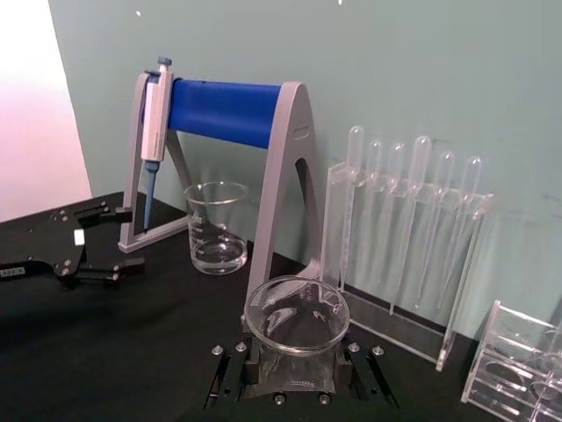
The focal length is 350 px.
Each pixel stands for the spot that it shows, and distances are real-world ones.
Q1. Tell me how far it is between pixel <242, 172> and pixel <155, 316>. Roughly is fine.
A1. About 26 centimeters apart.

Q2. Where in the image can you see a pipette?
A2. <154, 115>

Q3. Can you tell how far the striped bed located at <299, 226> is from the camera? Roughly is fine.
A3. I can't tell, because I don't see any striped bed.

